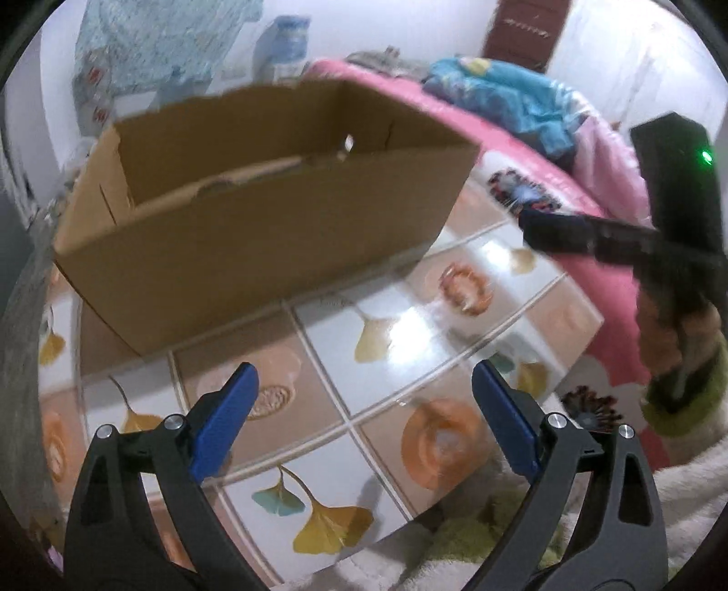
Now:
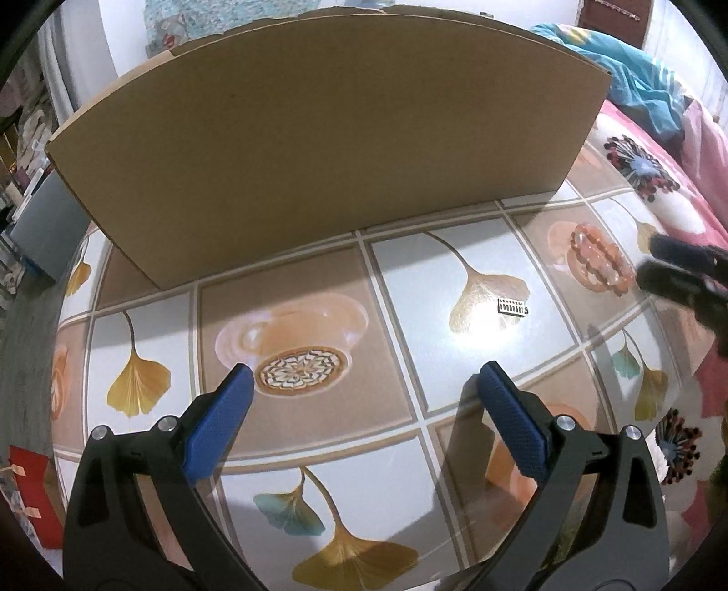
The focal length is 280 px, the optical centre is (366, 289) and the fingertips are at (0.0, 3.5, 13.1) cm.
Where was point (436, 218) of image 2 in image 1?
[340, 282]
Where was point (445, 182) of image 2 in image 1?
[342, 255]
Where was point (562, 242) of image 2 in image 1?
[437, 282]
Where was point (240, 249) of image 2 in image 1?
[201, 321]
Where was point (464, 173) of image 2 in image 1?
[356, 247]
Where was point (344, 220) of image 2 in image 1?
[274, 293]
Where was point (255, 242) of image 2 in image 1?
[212, 315]
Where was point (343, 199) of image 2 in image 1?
[271, 280]
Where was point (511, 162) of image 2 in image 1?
[392, 231]
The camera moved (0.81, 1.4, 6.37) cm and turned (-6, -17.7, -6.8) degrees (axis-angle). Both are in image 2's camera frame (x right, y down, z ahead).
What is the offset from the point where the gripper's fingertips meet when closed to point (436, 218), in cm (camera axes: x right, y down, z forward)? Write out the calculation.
Match in image 1: (340, 282)
Lens distortion: too large to triangulate
Estimated depth ≈ 16.0 cm
Right of the camera ≈ 4.2 cm
Down from the camera ≈ -4.2 cm
From the fingertips = (right, down, depth) − fingertips = (4.2, -4.2, 16.0) − (0.0, 3.5, 13.1) = (4.2, -7.7, 2.9) cm
Between the fingers? no
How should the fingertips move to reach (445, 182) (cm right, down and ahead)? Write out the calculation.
Match in image 1: (342, 255)
Lens distortion: too large to triangulate
Estimated depth ≈ 14.7 cm
Right of the camera ≈ 4.5 cm
Down from the camera ≈ -6.1 cm
From the fingertips = (right, down, depth) − fingertips = (4.5, -6.1, 14.7) − (0.0, 3.5, 13.1) = (4.5, -9.6, 1.6) cm
Between the fingers? no
